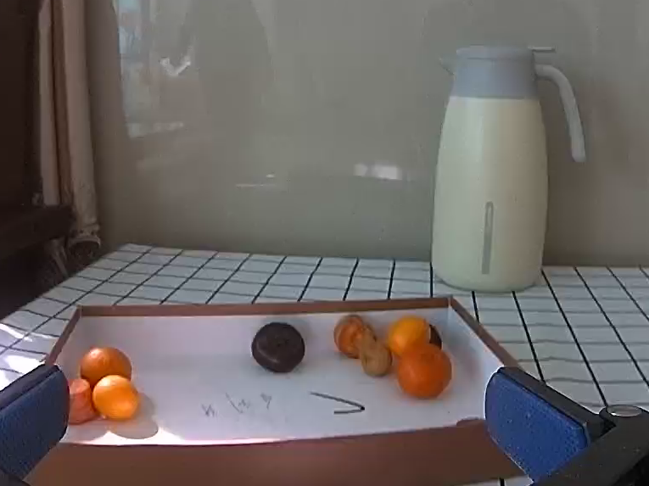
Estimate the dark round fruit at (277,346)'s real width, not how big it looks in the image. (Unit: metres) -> 0.042 m
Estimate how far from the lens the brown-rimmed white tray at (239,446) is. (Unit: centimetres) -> 33.2 cm
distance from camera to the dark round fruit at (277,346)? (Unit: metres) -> 0.506 m
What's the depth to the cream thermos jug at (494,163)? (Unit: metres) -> 0.651 m
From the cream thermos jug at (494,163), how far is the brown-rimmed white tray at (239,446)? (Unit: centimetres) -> 44.5 cm
